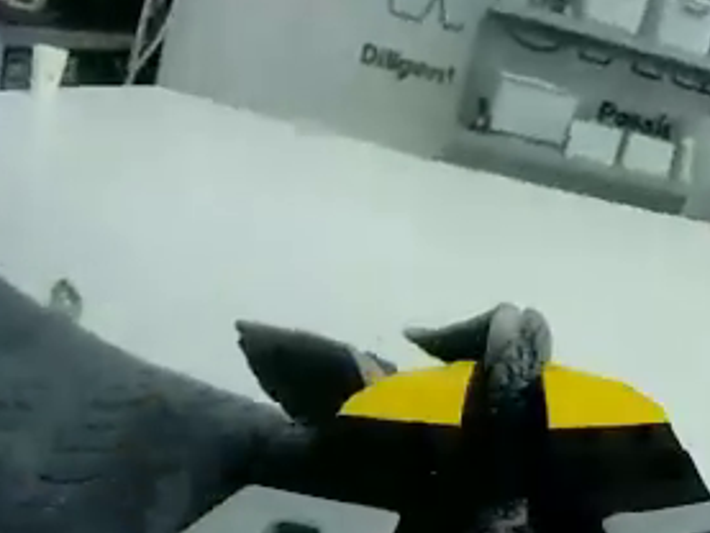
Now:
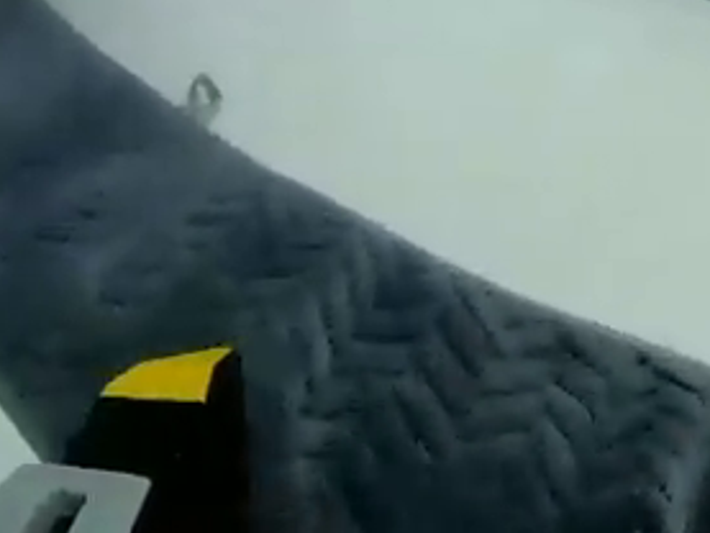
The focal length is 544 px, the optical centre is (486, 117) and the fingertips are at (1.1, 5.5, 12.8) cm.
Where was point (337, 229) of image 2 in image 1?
[221, 404]
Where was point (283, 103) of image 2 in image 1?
[137, 300]
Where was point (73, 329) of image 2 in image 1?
[24, 506]
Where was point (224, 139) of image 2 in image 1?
[98, 336]
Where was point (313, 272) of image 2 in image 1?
[216, 439]
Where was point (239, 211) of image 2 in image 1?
[136, 396]
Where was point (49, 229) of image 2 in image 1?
out of view
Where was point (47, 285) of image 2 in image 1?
out of view
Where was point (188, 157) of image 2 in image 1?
[71, 352]
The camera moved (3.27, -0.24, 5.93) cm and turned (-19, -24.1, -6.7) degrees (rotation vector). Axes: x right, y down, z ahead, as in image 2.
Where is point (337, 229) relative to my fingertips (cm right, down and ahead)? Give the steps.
In image 1: (221, 404)
Lens distortion: too large to triangulate
Depth ≈ 23.5 cm
Right of the camera ≈ -6.7 cm
Down from the camera ≈ 5.0 cm
From the fingertips = (right, down, depth) - fingertips = (-6.7, 5.0, 23.5) - (1.1, 5.5, 12.8) = (-7.8, -0.5, 10.7) cm
Between the fingers? no
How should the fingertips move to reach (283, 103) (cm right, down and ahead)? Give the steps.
In image 1: (137, 300)
Lens distortion: too large to triangulate
Depth ≈ 32.0 cm
Right of the camera ≈ -12.6 cm
Down from the camera ≈ -0.9 cm
From the fingertips = (right, down, depth) - fingertips = (-12.6, -0.9, 32.0) - (1.1, 5.5, 12.8) = (-13.7, -6.4, 19.2) cm
Between the fingers? no
